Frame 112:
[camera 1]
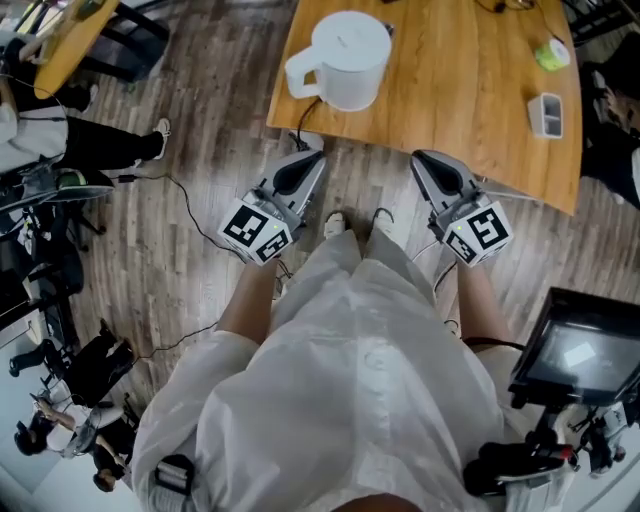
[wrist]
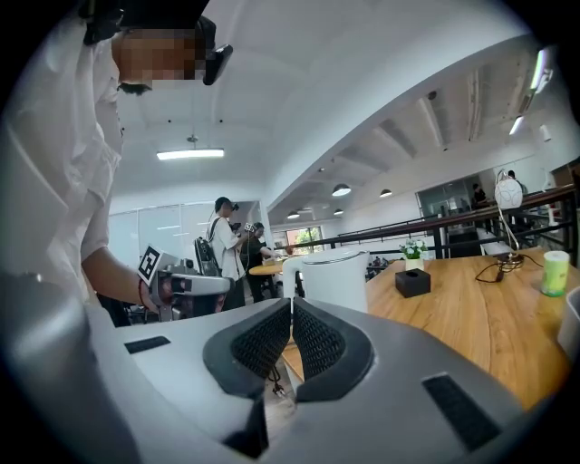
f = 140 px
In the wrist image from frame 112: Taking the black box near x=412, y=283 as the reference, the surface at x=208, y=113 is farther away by 1.57 meters.
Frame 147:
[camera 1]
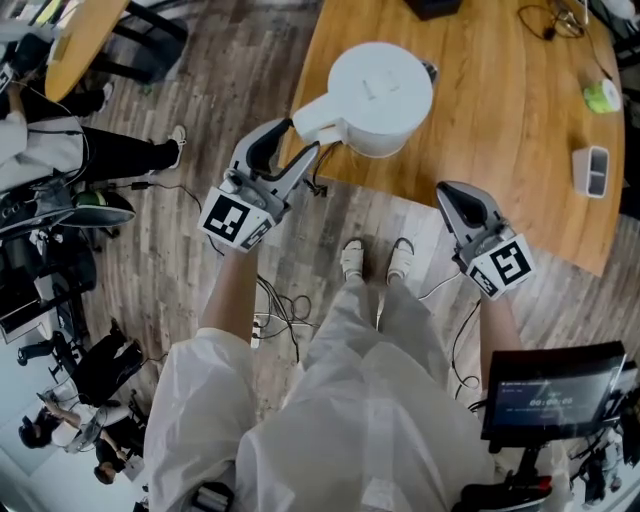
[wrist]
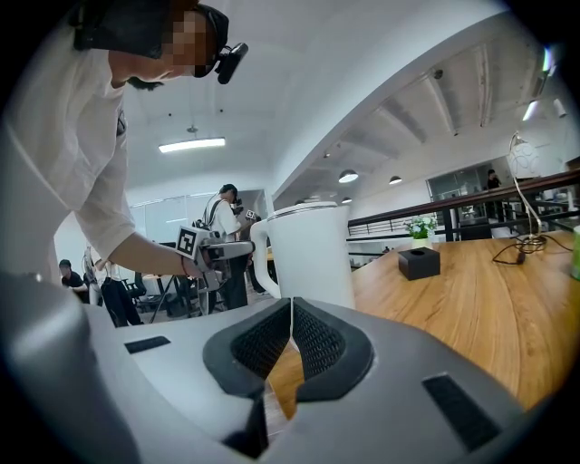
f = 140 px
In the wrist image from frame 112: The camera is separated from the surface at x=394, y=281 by 0.58 meters.
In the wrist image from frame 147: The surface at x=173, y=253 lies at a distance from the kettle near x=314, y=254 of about 0.32 meters.
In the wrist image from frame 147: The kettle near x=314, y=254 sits 0.19 meters from the camera.
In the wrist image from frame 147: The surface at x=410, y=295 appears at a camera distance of 0.28 meters.
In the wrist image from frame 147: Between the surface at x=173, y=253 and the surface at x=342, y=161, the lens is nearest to the surface at x=173, y=253.
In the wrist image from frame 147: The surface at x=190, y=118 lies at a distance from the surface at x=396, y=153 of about 7.42 meters.
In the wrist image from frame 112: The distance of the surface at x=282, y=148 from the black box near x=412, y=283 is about 3.30 meters.
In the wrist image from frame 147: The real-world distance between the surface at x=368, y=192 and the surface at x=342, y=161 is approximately 2.35 meters.
